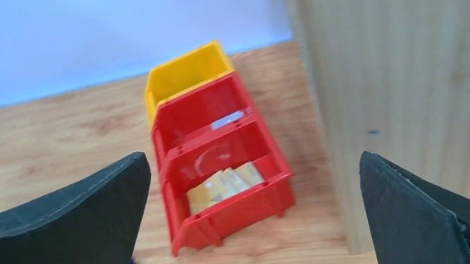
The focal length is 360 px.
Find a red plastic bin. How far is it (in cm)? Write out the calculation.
Pixel: (243, 143)
Edges: (196, 138), (240, 229)
Apparent size = √((240 − 196)² + (229 − 138)²) = 101 px
Real size ≈ 13.7 cm
Depth = focal length × real size / apparent size = 360 × 13.7 / 101 = 48.8 cm
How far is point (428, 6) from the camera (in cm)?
19.4
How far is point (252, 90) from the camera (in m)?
0.68
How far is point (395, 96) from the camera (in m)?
0.24
